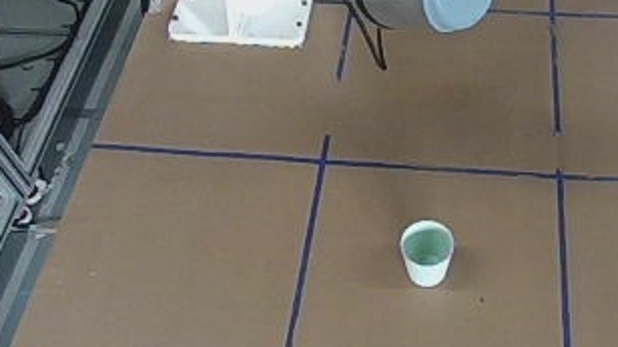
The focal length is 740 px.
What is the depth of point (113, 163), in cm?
125.0
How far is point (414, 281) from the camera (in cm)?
111.3
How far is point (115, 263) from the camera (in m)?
1.14
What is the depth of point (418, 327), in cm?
107.9
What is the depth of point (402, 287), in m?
1.12
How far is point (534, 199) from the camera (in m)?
1.21
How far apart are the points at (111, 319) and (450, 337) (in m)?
0.50
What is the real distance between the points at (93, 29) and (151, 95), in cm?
137.7
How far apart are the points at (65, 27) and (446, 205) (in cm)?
184.9
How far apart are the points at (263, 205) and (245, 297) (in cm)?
16.6
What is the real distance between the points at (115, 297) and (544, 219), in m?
0.67
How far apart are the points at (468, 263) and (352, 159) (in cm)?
27.9
